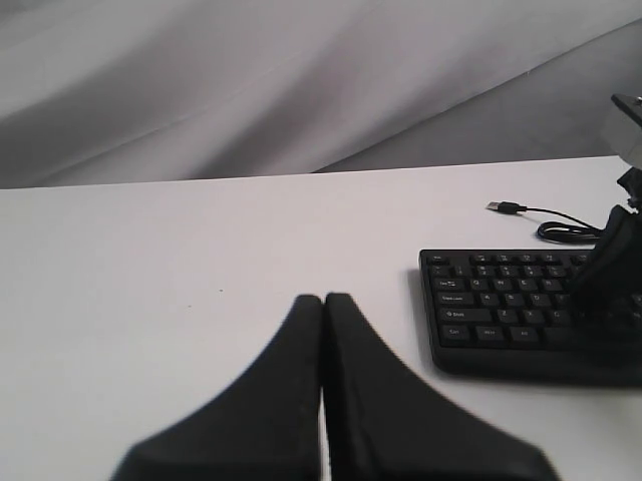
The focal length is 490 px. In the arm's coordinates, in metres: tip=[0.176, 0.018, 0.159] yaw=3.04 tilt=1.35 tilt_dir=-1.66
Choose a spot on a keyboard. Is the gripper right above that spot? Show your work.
Keyboard: at (505, 321)
Spot straight below the gripper: below the image
Gap right in the image ≈ 0.127 m
Gap up in the image ≈ 0.183 m
Image right, in the arm's axes = (cos(yaw), sin(yaw)) = (cos(3.04), sin(3.04)) = (-0.995, 0.101)
Image up, in the arm's axes = (-sin(yaw), cos(yaw)) = (-0.101, -0.995)
Move = gap right × image right + gap up × image up = 0.127 × (-0.995, 0.101) + 0.183 × (-0.101, -0.995) = (-0.145, -0.169) m
Target = tip + move = (0.176, 0.018) + (-0.145, -0.169) = (0.031, -0.151) m
Distance to move = √((-0.145)² + (-0.169)²) = 0.223 m
Lined up (within 0.02 m)? 0.223 ≥ 0.02, so no
